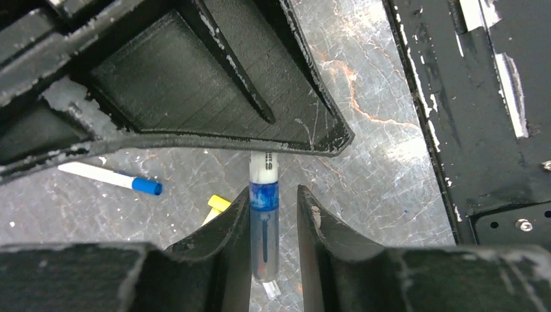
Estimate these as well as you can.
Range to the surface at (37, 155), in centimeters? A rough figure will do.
6
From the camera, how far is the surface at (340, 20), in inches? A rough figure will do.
10
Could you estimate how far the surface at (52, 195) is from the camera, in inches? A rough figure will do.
15
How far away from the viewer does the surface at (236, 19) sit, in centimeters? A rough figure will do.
8
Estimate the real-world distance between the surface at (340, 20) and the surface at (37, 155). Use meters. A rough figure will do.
0.25
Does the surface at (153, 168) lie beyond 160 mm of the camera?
Yes.
